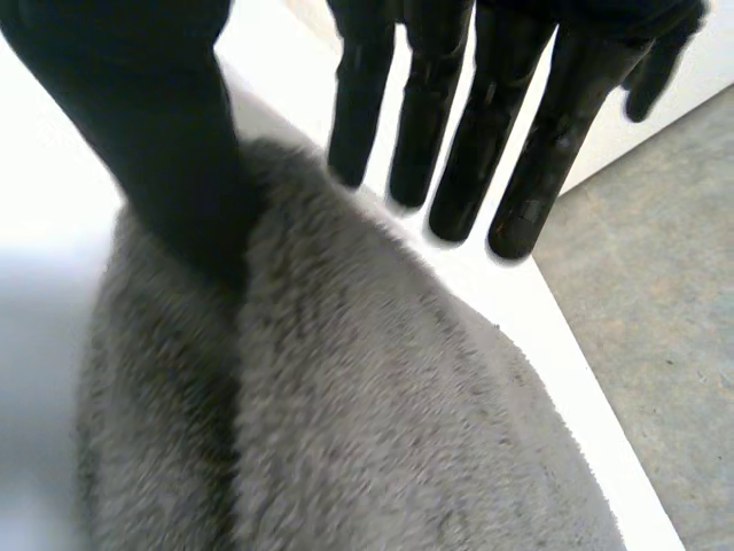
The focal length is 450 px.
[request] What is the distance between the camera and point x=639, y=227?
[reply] about 74.5 centimetres
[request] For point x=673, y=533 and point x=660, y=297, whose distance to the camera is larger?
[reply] point x=660, y=297
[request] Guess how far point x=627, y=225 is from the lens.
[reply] about 75.9 centimetres
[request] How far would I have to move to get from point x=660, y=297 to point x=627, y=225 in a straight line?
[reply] about 14.3 centimetres
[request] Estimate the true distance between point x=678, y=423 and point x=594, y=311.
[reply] about 19.9 centimetres
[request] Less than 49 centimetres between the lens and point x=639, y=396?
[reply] no
